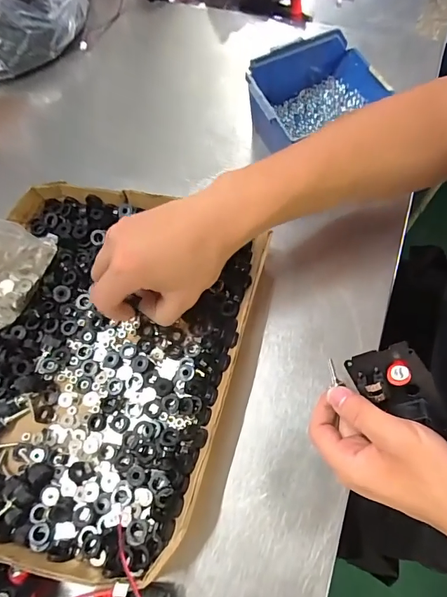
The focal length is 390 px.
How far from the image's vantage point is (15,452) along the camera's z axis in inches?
13.49

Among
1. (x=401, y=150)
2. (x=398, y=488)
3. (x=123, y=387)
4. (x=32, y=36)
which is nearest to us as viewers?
(x=398, y=488)

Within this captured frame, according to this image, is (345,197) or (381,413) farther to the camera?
(345,197)

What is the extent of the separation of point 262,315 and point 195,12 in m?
0.462

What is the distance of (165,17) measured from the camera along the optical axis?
60.0 centimetres

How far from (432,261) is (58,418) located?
53.3 centimetres

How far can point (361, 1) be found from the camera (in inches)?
21.81

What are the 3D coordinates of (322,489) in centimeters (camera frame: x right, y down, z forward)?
(8.2, 15.4, 29.7)

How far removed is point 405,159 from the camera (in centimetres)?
30.5

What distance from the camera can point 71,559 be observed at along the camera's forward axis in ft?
0.959

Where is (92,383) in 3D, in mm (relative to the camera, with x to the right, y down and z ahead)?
(-110, 78, 359)

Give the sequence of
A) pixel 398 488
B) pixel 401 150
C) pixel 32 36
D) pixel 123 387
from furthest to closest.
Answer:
1. pixel 32 36
2. pixel 123 387
3. pixel 401 150
4. pixel 398 488

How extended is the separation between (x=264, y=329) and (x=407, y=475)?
16.9cm

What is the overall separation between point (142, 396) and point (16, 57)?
465 mm

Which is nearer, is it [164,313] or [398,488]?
[398,488]

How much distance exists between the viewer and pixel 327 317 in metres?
0.360

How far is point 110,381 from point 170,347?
5.9 centimetres

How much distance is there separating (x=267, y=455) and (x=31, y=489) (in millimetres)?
184

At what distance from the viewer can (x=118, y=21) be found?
23.72 inches

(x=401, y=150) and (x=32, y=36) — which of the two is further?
(x=32, y=36)

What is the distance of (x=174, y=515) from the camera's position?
0.962 ft

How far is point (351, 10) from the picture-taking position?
548 millimetres

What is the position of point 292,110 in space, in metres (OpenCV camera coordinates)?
(0.087, -0.215, 0.471)
